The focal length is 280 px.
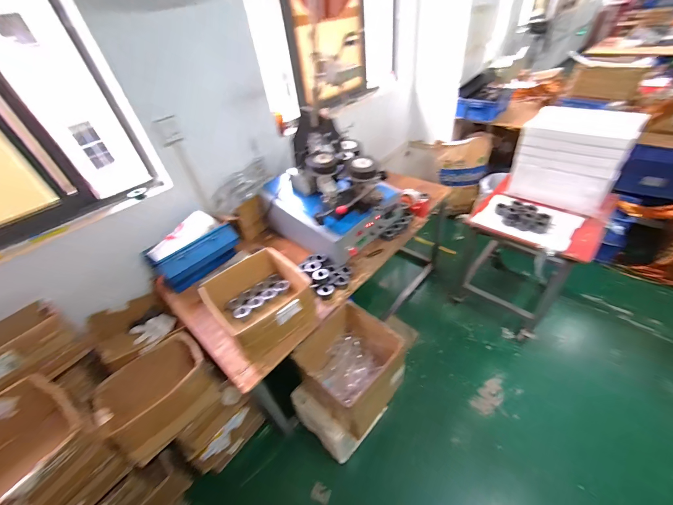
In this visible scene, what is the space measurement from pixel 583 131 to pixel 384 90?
4.851 ft

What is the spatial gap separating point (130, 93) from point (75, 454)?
116.5 cm

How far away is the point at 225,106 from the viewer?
1.65 meters

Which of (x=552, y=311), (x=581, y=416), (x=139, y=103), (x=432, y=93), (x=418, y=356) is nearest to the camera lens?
(x=139, y=103)

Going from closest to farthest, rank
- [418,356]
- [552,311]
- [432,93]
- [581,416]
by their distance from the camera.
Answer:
[581,416], [418,356], [552,311], [432,93]

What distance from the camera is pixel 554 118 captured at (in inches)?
49.95

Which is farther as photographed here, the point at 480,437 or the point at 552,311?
the point at 552,311

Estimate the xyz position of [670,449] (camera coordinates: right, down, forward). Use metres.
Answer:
(1.386, 0.818, 1.173)

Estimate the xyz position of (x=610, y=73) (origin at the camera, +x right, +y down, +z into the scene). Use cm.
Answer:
(154.0, -100.6, 158.6)

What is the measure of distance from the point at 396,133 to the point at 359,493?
2.52 meters

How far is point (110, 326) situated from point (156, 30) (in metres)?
1.24

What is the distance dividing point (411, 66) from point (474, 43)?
0.45 meters

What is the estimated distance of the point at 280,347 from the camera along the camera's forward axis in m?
1.03

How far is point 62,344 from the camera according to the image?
936mm

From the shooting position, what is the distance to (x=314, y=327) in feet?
3.58

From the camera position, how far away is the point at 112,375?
1.04 meters

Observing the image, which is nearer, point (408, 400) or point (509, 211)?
point (509, 211)

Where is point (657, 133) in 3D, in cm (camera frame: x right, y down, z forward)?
(190.6, -70.6, 167.8)

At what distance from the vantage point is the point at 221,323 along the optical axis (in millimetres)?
1112

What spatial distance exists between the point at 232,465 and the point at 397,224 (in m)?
1.42

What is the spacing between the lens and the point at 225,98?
161.6 cm

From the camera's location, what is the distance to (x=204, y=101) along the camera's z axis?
1.50 m

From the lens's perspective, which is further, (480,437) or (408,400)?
(408,400)
